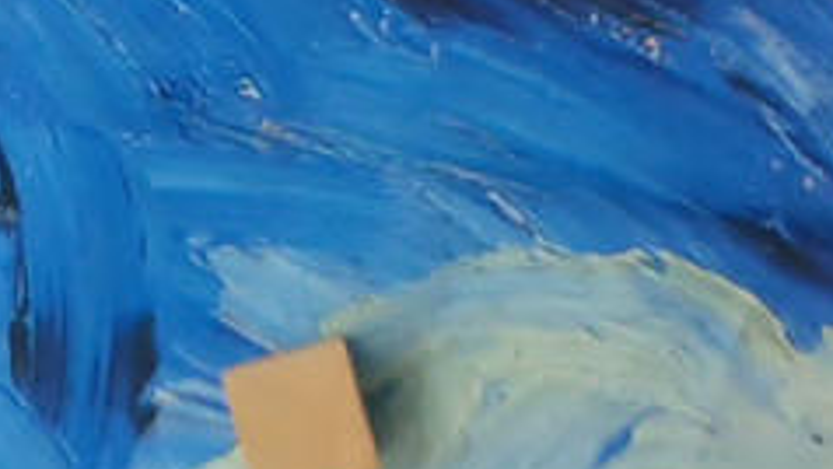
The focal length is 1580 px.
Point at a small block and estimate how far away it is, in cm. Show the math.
Pixel: (292, 390)
Edge pixels: (239, 440), (363, 405)
Span in pixels = sqrt((363 - 239)^2 + (440 - 405)^2) = 129 px
True span ≈ 3.0 cm
Depth = focal length * true span / span in pixels = 1580 * 3.0 / 129 = 36.7 cm
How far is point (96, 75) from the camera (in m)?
0.382
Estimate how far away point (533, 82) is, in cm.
37.6
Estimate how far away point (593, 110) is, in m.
0.375
